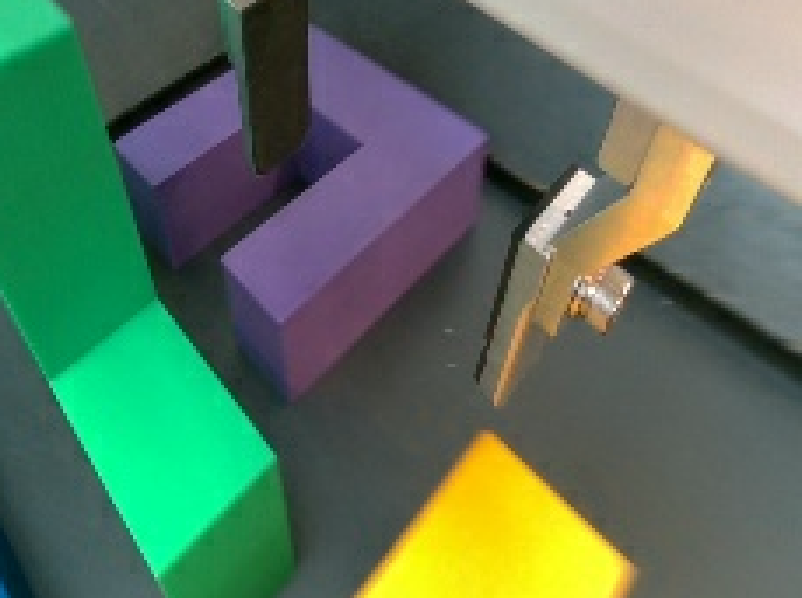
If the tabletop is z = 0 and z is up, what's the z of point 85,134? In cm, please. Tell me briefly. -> Point 85,134 is 8.3 centimetres above the tabletop.
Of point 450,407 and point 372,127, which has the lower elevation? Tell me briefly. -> Of point 450,407 and point 372,127, point 450,407 is lower.
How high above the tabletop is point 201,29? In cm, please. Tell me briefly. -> Measured up from the tabletop, point 201,29 is at 1.6 centimetres.
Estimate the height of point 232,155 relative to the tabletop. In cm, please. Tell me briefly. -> Point 232,155 is 2.2 centimetres above the tabletop.
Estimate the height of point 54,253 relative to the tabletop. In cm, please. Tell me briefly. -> Measured up from the tabletop, point 54,253 is at 6.8 centimetres.
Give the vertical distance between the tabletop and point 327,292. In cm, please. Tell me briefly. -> Point 327,292 is 2.7 centimetres above the tabletop.
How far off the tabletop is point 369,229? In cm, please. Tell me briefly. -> Measured up from the tabletop, point 369,229 is at 3.0 centimetres.
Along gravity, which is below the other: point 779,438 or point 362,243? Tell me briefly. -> The one that's lower is point 779,438.
